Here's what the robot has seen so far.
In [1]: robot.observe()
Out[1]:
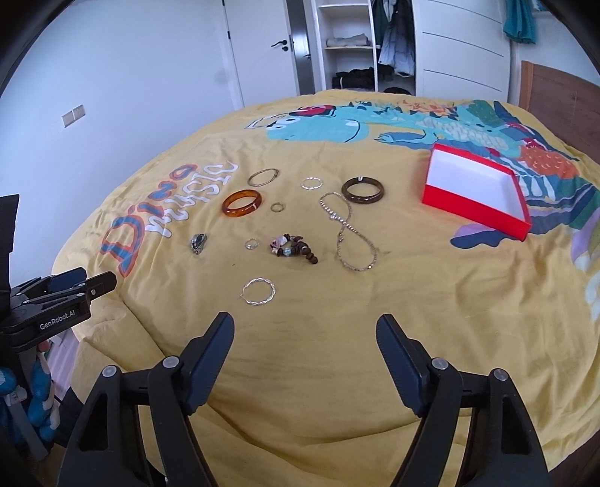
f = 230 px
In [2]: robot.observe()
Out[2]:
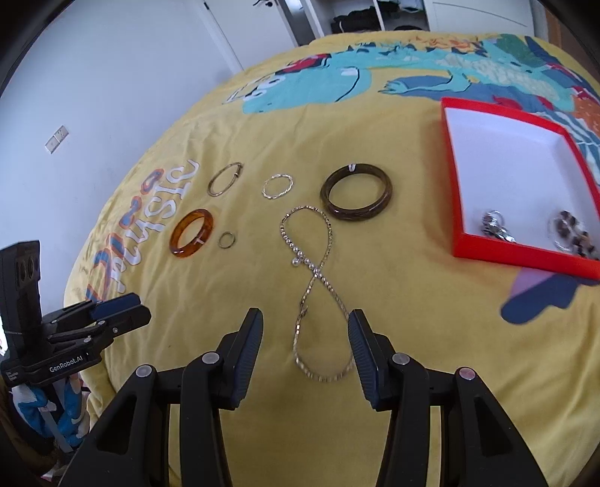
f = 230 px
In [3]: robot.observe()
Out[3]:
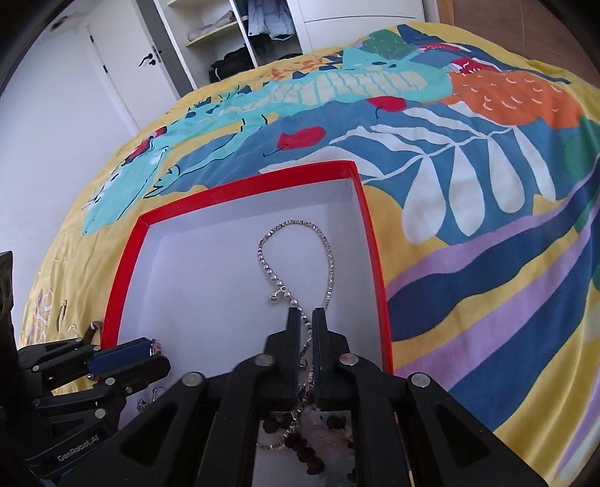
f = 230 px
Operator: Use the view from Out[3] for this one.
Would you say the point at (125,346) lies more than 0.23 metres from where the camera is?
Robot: nope
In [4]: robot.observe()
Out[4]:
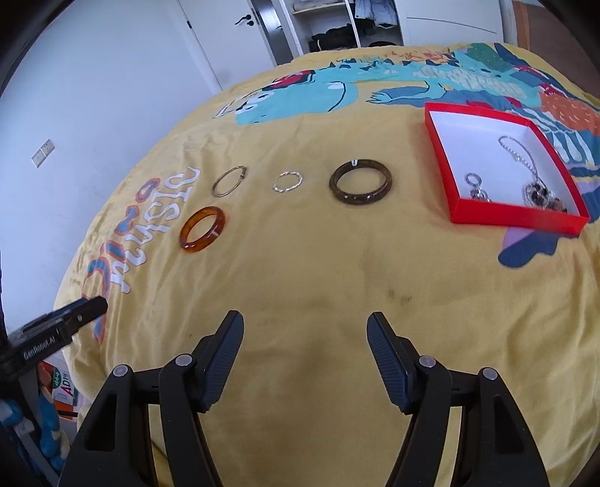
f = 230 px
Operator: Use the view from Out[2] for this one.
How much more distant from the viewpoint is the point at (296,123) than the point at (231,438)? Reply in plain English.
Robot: The distance from the camera to the point at (296,123) exceeds that to the point at (231,438) by 0.190 metres.
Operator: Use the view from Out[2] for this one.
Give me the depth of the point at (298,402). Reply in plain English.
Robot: The image puts the point at (298,402) at a depth of 0.147 metres.
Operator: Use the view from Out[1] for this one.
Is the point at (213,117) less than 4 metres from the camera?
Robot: yep
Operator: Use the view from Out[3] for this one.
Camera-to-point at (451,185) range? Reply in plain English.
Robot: The scene depth at the point at (451,185) is 0.160 metres.
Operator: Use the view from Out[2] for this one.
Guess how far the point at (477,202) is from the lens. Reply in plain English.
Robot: From where the picture was taken, the point at (477,202) is about 0.172 metres away.
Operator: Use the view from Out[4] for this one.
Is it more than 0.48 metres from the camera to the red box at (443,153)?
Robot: nope
